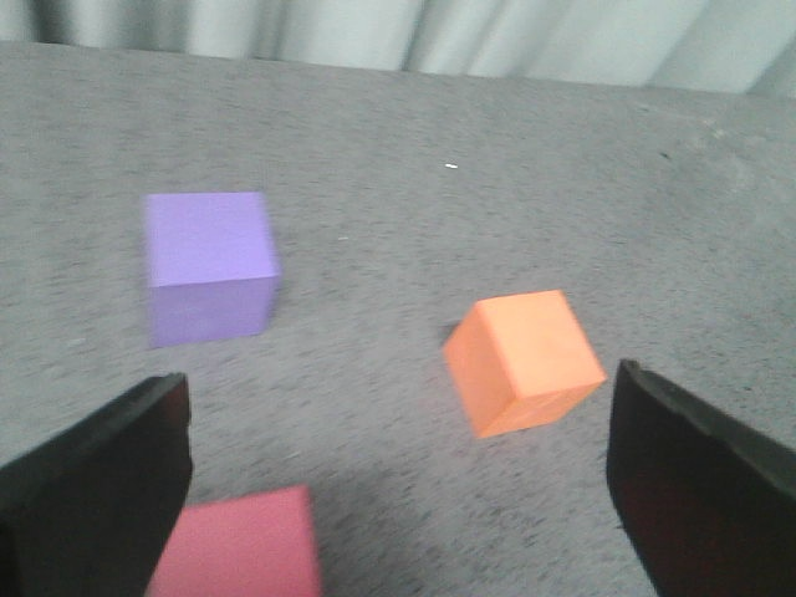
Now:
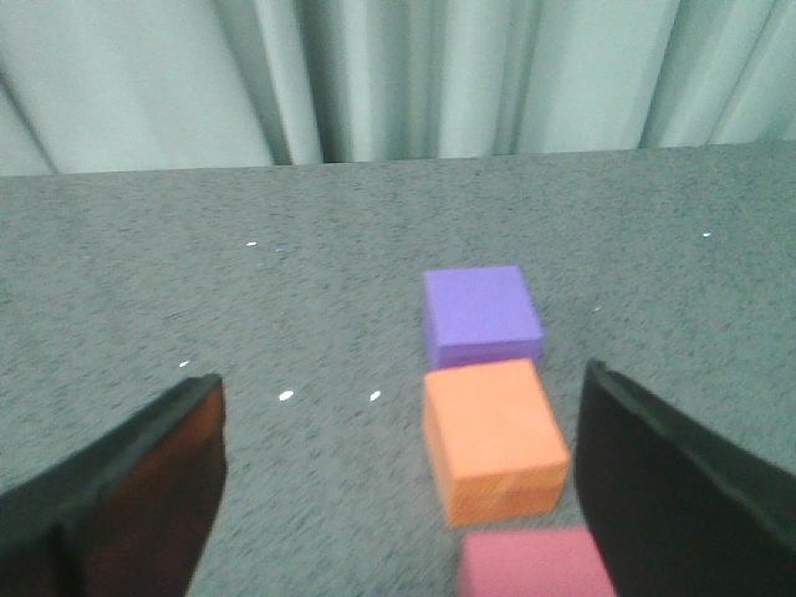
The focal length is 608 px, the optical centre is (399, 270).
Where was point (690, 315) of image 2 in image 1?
[428, 246]
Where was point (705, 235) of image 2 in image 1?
[450, 166]
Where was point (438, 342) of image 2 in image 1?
[156, 282]
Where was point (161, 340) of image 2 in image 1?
out of view
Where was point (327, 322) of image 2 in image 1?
[26, 247]
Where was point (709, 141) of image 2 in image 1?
[465, 71]
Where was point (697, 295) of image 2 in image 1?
[436, 227]
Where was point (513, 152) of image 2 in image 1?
[273, 57]
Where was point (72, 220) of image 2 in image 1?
out of view
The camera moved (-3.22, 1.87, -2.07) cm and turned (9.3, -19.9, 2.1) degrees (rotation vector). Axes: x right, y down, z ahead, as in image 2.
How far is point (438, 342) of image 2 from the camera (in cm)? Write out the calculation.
Match in image 1: (156, 282)
Lens distortion: small
Without the rotation = (156, 282) rotated by (-9.3, 19.9, -2.1) degrees = (380, 383)
Parallax in x = 380 − 438 = -58 px
Pixels from centre = 380 − 399 = -19 px
Depth = (focal length × move right − pixels from centre × move ahead) / parallax = (608 × (-3.22) − (-19) × (-2.07)) / (-58) = (-1957.76 − 39.33) / (-58) = -1997.09 / (-58) = 34.4 cm
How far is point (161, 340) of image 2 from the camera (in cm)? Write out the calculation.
Match in image 1: out of view, so can't triangulate
Depth by eye ≈ 42.5 cm
